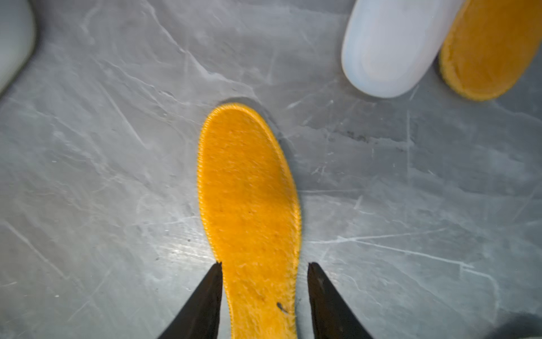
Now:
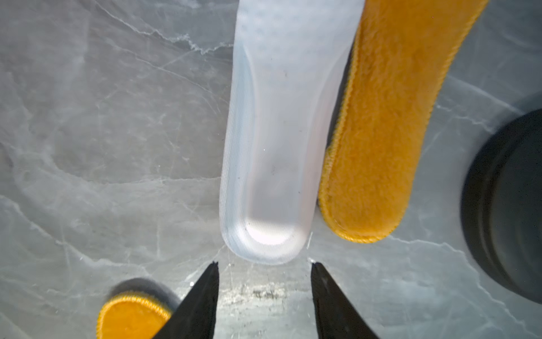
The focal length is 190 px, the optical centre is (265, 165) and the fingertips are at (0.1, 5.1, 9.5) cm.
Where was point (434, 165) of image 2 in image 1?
out of view
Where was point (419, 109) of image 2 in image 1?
out of view
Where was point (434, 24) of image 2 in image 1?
out of view
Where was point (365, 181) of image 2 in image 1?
[493, 32]
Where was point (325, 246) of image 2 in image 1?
[428, 101]
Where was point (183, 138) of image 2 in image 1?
out of view
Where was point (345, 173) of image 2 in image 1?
[477, 19]
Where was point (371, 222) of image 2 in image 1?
[488, 73]
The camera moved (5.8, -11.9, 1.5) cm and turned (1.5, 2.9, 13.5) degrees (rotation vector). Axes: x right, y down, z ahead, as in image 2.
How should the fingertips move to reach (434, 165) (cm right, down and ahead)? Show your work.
Match in image 1: out of view, so can't triangulate
Depth by eye ≈ 12.5 cm
Right of the camera = (x - centre x) · depth / focal length = (434 - 265) · 12.5 / 190 = 11.1 cm
Down from the camera = (y - centre y) · depth / focal length = (165 - 165) · 12.5 / 190 = 0.0 cm
From the fingertips = (right, down, depth) - fingertips = (11.1, 0.0, 12.5) - (0.1, 5.1, 9.5) = (11.0, -5.1, 3.0) cm
Would closing now pinch that exact spot? no
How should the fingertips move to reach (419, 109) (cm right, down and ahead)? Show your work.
Match in image 1: out of view, so can't triangulate
Depth by eye ≈ 11.3 cm
Right of the camera ≈ 9.2 cm
Down from the camera ≈ -3.1 cm
From the fingertips = (right, down, depth) - fingertips = (9.2, -3.1, 11.3) - (0.1, 5.1, 9.5) = (9.1, -8.2, 1.8) cm
Would closing now pinch that exact spot? no
